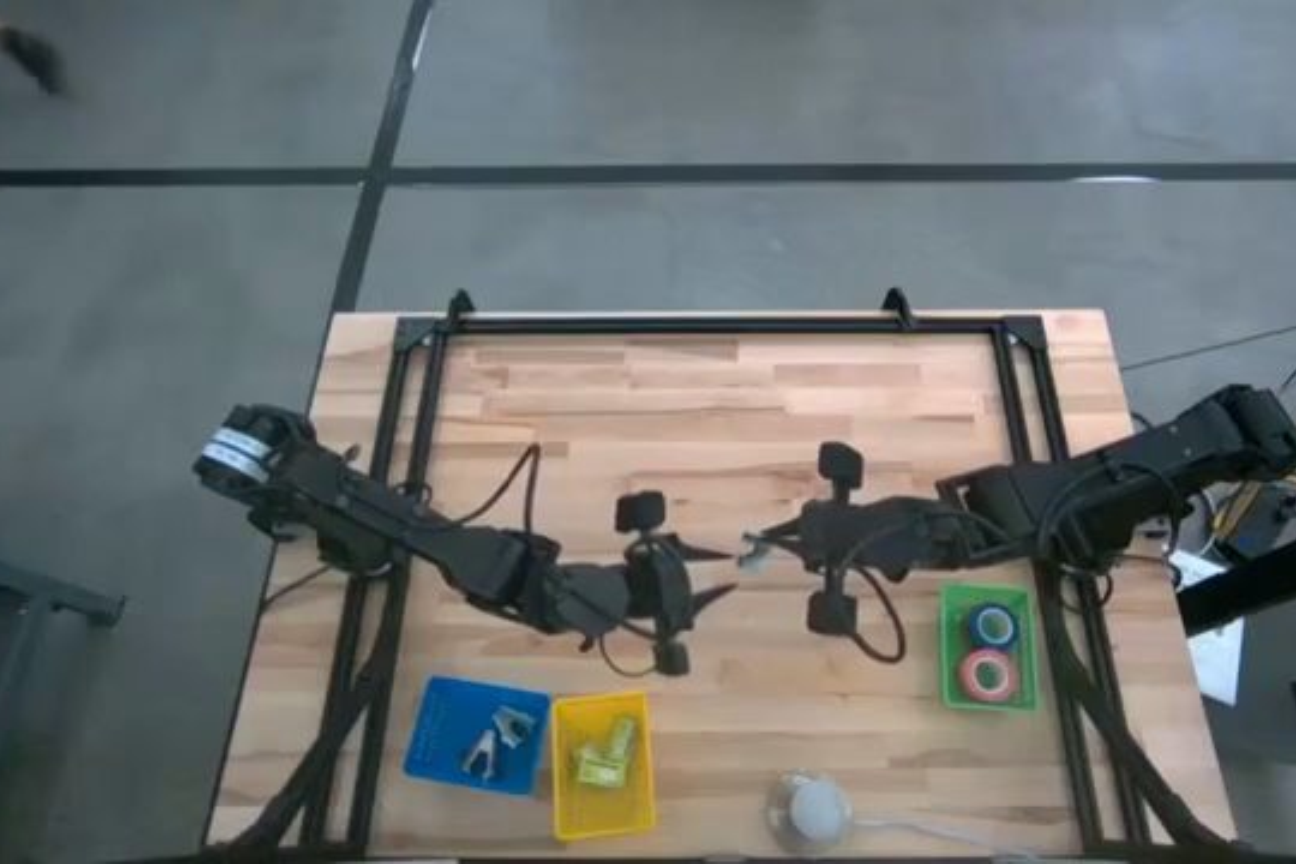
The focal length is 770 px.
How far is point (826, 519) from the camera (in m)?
0.69
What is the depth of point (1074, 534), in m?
0.91
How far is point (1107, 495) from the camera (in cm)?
65.8
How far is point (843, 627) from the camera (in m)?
0.74
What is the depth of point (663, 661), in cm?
74.4
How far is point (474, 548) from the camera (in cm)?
70.0
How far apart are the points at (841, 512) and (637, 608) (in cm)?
21.0
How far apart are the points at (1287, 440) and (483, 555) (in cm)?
72.3
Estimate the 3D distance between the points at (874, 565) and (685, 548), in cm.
18.7
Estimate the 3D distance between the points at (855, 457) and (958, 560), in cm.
14.9
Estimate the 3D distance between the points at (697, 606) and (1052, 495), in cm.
34.9
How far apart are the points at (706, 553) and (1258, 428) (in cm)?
52.0
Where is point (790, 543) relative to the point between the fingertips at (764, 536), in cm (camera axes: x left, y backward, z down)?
-2.4, 3.4, 0.3
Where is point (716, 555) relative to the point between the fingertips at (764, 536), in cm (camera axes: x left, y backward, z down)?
5.2, 2.1, 1.7
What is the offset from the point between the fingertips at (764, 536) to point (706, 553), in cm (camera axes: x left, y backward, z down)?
6.2, 2.6, 1.4
